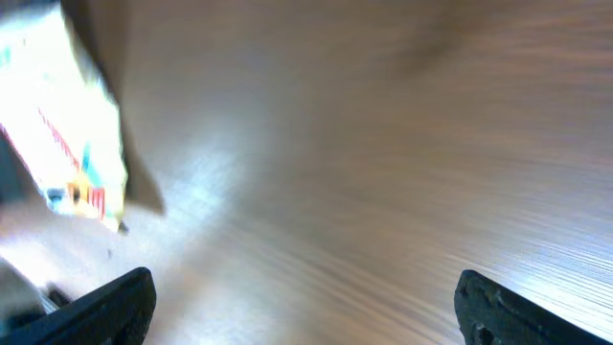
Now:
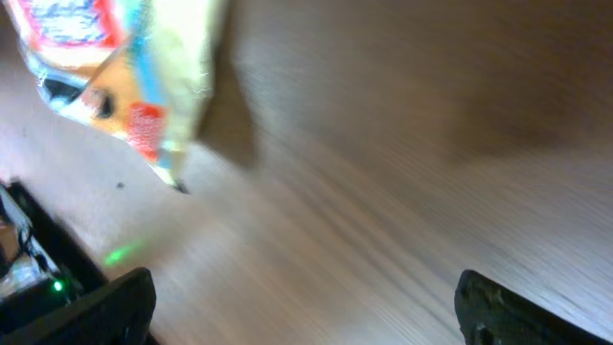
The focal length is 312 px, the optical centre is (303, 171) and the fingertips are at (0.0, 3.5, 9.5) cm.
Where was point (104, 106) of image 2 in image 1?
[75, 194]
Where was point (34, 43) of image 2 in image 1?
[40, 178]
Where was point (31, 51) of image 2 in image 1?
[39, 184]
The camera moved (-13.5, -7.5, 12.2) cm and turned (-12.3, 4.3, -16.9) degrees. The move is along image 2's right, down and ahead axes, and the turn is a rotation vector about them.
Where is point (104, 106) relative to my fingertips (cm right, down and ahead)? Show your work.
Same point in image 1: (75, 194)
Lens distortion: too large to triangulate
Depth ≈ 16.1 cm
Right of the camera = (x - centre x) * depth / focal length = (104 - 303) * 16.1 / 312 = -10.3 cm
Down from the camera = (y - centre y) * depth / focal length = (106 - 171) * 16.1 / 312 = -3.4 cm
From the fingertips = (right, down, depth) - fingertips = (-10.3, -3.4, 16.1) - (0.0, 3.5, 9.5) = (-10.3, -6.9, 6.6) cm
Between the fingers? no
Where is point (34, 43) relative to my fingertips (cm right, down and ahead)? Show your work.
Same point in image 1: (40, 178)
Lens distortion: small, but the shift is too small to rely on once the turn is undone
Depth ≈ 15.7 cm
Right of the camera ≈ -13.7 cm
Down from the camera ≈ -6.5 cm
From the fingertips = (right, down, depth) - fingertips = (-13.7, -6.5, 15.7) - (0.0, 3.5, 9.5) = (-13.7, -10.0, 6.2) cm
Between the fingers? no
